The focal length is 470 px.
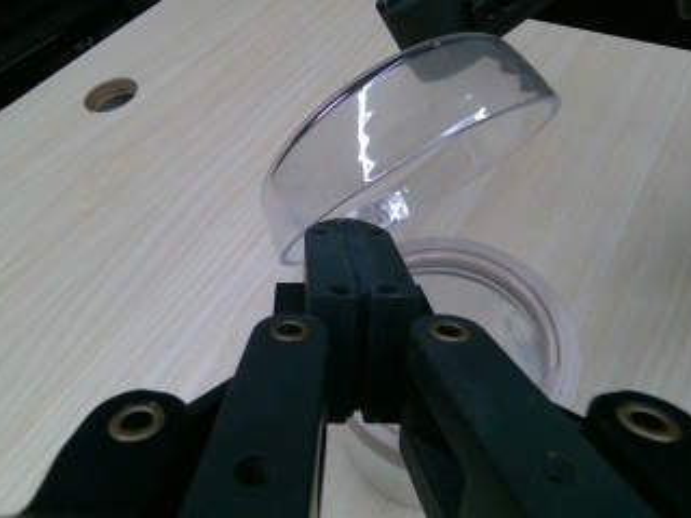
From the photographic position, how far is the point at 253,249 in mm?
295

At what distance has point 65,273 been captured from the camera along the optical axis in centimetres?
29.3

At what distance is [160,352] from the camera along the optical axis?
0.844 ft

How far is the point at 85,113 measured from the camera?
0.392m

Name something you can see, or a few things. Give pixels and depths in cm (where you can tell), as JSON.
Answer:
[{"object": "clear lid", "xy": [413, 130]}, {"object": "jar", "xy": [510, 314], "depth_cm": 16.5}]

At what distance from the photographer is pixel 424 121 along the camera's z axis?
0.398 feet

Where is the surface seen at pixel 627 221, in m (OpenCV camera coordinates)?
(0.167, -0.022, 0.290)

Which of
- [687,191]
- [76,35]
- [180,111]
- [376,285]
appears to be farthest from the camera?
[76,35]

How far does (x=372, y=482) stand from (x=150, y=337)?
0.146m

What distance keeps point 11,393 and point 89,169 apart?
0.586 ft

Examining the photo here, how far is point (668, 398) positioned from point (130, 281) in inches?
11.66

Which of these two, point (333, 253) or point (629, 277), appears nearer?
point (333, 253)

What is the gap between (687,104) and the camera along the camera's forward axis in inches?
13.58

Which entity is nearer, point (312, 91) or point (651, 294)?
point (651, 294)

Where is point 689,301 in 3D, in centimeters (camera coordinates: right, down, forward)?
(18.0, 2.2, 25.8)

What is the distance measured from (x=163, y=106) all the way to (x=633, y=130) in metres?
0.359

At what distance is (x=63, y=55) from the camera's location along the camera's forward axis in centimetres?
94.8

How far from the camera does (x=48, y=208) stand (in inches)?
12.94
